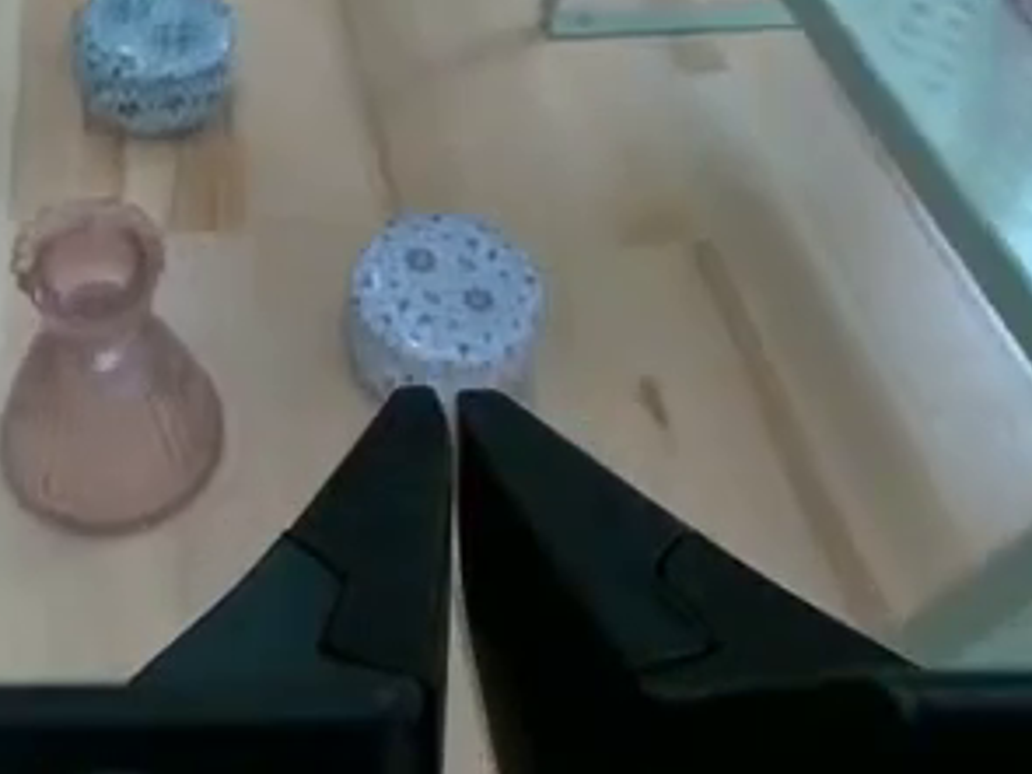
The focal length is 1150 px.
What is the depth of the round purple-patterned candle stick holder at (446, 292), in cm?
35.9
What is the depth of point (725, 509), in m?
0.36
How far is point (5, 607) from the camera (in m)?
0.32
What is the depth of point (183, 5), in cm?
43.5
